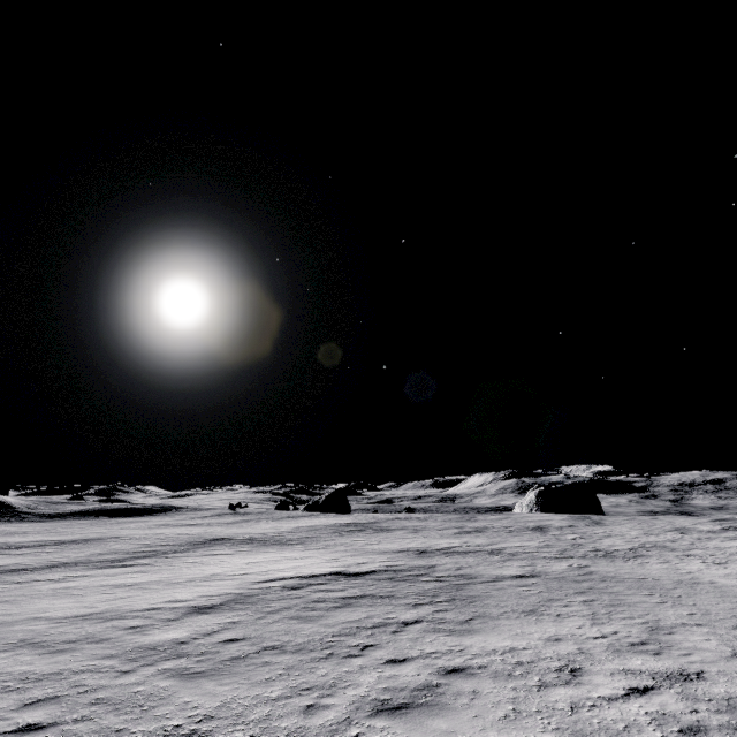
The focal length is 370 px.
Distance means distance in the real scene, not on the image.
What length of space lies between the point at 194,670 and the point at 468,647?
5.63 m

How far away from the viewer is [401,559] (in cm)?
2153

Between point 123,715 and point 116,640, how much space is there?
14.8ft

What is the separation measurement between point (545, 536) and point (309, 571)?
77.3 feet

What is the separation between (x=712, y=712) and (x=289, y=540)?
107 feet

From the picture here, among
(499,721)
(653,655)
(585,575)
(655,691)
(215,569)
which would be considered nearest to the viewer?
(499,721)

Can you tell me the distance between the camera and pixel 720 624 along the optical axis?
927 centimetres

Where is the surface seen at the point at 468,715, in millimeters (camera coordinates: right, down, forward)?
(1444, 5035, 5344)

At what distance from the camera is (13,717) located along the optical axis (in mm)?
5559

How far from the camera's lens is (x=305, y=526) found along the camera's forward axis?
46.5m

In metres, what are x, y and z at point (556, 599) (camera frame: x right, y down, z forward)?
(6.17, 7.57, 12.08)

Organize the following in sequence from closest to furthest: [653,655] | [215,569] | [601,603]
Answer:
[653,655] → [601,603] → [215,569]

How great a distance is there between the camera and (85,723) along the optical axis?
17.6 feet

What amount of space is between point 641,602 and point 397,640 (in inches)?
331

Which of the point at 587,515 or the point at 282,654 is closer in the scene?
the point at 282,654

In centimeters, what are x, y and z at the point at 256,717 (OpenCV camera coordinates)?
(-165, 514, 542)

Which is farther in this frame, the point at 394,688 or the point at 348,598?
the point at 348,598

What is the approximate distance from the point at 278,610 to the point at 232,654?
3630 mm

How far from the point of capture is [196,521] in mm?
59844

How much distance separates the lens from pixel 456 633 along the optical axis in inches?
352

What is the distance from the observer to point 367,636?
8.92 m

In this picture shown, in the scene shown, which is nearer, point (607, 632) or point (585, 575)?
point (607, 632)

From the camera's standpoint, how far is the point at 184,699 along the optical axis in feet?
19.7
